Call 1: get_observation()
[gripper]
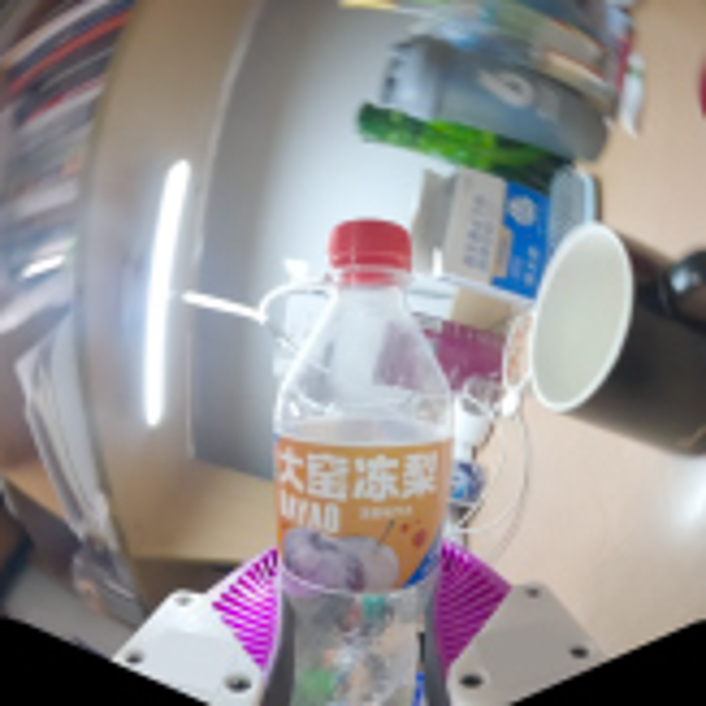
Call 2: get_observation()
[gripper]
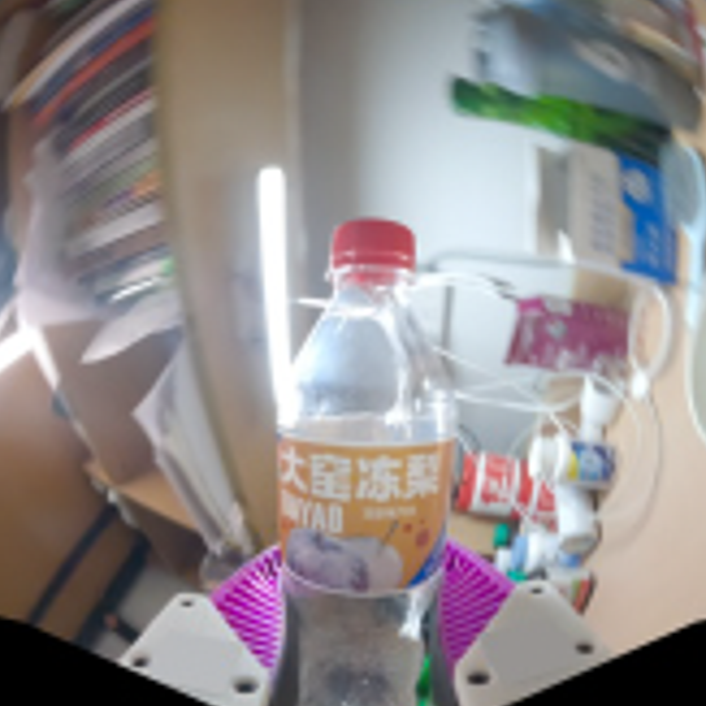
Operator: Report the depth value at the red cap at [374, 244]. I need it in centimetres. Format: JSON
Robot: {"estimate_cm": 10.1}
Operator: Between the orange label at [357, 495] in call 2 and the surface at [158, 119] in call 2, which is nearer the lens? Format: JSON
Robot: {"estimate": "orange label at [357, 495] in call 2"}
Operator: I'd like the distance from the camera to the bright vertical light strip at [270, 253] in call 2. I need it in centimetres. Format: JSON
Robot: {"estimate_cm": 37.1}
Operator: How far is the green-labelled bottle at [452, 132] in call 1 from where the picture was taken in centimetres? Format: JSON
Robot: {"estimate_cm": 37.3}
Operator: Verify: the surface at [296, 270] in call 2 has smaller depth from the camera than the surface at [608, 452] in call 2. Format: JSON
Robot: {"estimate": false}
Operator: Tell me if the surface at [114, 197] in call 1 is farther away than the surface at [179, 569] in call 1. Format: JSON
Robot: {"estimate": false}
